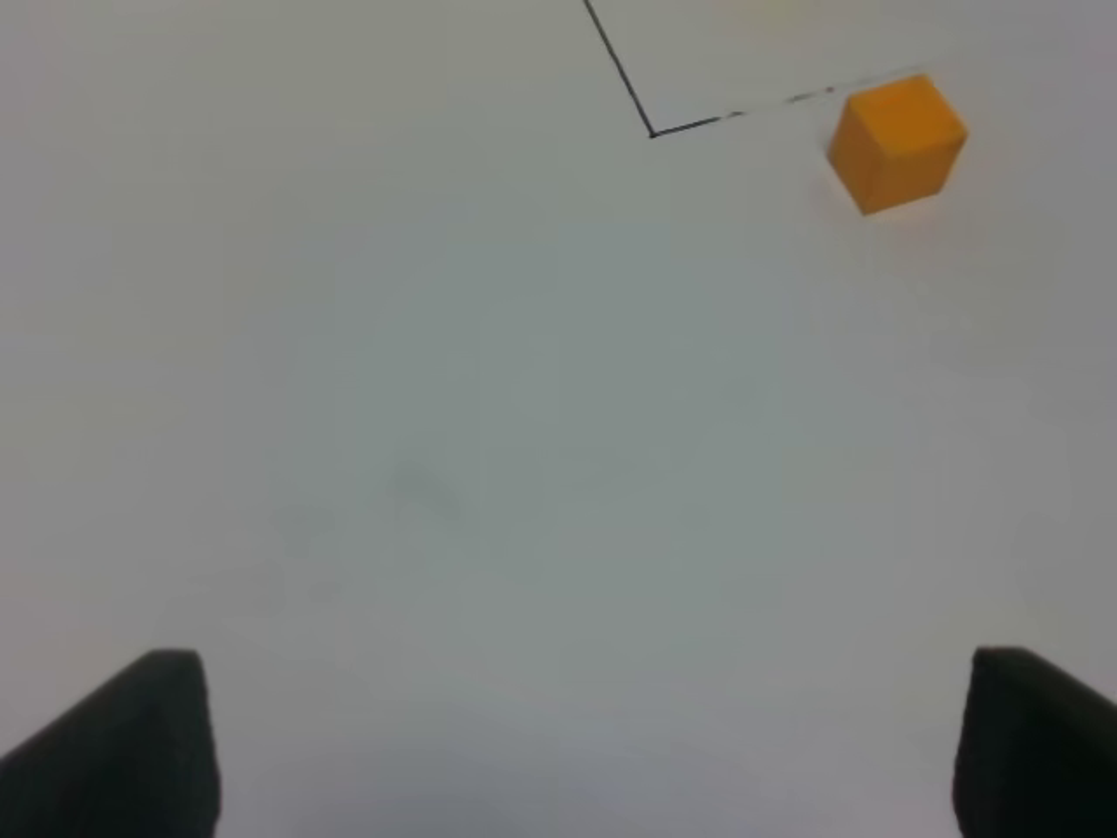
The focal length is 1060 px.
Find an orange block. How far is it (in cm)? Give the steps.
Pixel: (897, 144)
Edges: (831, 163), (961, 124)
Size in the image = √((961 − 831)² + (163 − 124)²) = 136 px
Physical size ≈ 5.9 cm
Depth = focal length × physical size / size in the image = 1060 × 5.9 / 136 = 46.0 cm
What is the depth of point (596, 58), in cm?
54.1
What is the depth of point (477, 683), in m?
0.390
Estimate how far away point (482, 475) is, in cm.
43.1
